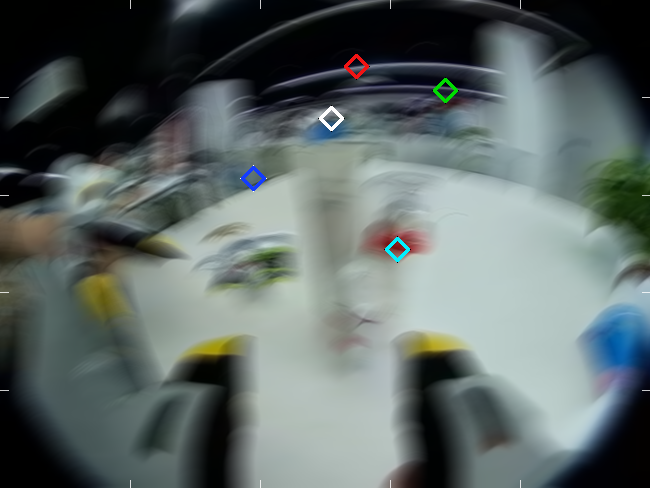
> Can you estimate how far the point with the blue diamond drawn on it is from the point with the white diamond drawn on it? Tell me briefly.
Best guess: 3.15 metres.
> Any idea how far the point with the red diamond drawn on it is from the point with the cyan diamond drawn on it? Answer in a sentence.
That's roughly 5.26 metres.
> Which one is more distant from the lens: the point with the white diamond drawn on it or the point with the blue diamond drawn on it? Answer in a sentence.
The point with the white diamond drawn on it.
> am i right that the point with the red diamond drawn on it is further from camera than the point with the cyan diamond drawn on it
yep
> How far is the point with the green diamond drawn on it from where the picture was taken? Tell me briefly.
About 3.89 metres.
